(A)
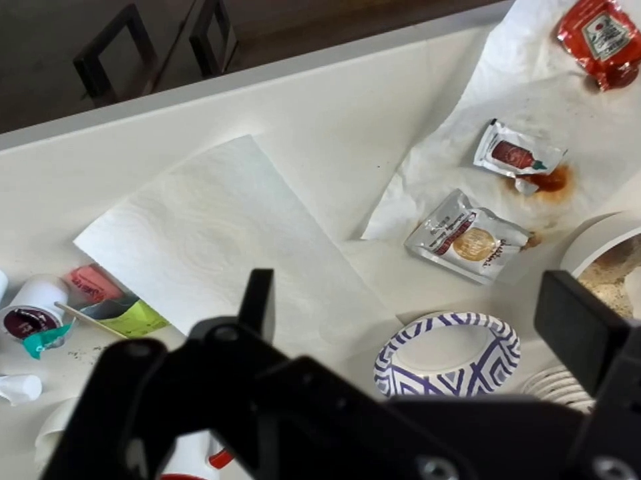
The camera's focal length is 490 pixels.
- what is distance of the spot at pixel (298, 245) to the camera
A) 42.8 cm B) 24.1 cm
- A
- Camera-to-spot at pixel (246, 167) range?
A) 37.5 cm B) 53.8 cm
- A
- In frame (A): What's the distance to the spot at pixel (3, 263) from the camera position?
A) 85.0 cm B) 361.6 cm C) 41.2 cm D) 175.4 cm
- C
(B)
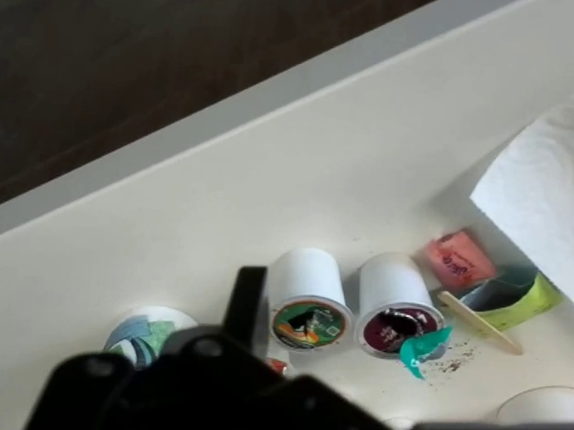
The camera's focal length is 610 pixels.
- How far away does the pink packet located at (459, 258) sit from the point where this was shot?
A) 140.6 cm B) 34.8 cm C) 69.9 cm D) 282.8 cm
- B
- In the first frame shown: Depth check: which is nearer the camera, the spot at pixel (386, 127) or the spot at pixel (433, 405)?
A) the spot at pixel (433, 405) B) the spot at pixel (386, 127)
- A
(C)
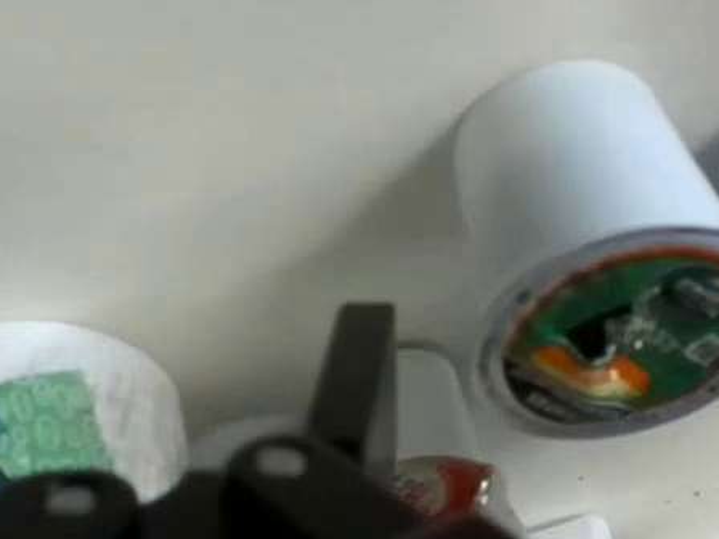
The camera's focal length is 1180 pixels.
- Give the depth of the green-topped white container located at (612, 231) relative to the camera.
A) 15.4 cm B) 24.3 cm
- A
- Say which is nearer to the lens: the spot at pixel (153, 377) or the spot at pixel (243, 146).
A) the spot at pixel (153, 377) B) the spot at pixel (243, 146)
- B
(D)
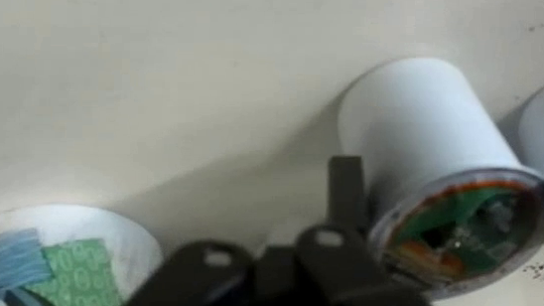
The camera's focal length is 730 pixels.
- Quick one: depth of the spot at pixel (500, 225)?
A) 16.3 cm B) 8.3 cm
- A
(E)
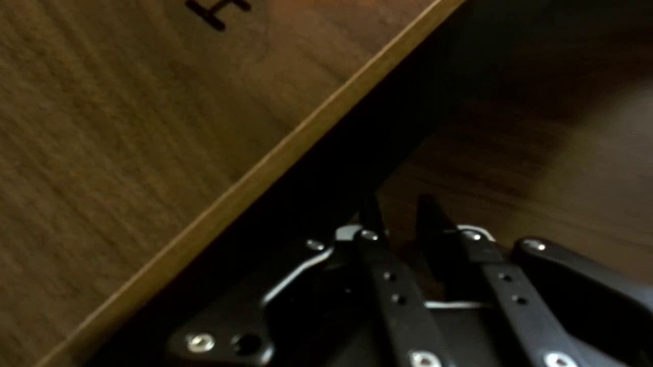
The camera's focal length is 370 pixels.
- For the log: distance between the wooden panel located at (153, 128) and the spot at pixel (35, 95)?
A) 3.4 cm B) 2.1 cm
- A
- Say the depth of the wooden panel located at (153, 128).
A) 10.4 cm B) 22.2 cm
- A
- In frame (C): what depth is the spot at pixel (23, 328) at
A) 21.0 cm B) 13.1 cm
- A
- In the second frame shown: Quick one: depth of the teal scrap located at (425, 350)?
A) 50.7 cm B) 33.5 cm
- B
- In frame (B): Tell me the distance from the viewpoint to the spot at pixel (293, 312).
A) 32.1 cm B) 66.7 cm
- A
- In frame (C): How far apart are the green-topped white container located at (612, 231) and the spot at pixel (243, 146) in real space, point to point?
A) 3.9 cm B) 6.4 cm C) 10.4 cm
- B
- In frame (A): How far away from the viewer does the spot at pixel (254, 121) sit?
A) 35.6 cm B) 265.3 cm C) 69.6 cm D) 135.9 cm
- A
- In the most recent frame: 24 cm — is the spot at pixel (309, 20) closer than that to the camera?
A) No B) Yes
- B
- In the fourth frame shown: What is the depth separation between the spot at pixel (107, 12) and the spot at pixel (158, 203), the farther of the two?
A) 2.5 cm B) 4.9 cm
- B
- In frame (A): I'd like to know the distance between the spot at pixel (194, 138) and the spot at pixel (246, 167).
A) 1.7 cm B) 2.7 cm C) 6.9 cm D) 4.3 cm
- D
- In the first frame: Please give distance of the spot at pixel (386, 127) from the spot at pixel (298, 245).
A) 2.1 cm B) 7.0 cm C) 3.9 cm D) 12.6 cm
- D
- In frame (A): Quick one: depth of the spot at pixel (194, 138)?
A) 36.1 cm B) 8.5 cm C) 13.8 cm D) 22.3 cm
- A
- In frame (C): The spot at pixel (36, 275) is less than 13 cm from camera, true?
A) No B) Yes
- A
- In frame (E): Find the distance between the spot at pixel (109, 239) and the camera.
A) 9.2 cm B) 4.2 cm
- A
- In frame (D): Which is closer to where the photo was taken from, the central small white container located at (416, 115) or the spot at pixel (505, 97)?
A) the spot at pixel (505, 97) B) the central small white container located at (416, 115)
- B
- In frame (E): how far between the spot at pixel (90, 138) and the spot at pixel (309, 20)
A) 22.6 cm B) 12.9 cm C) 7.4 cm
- C
